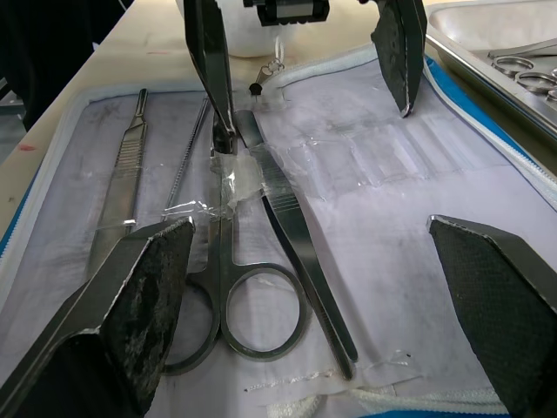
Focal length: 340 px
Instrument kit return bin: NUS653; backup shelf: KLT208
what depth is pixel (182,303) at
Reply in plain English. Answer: The depth of pixel (182,303) is 0.092m.
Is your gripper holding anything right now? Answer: No, the jaws near the camera are open with nothing held between them.
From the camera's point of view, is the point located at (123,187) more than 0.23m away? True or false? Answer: false
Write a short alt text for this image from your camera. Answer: Metal scissors and other slim instruments lie in an open zippered case, framed by dark gripper jaws.
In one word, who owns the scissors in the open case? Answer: Unknown
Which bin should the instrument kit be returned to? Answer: Bin NUS653
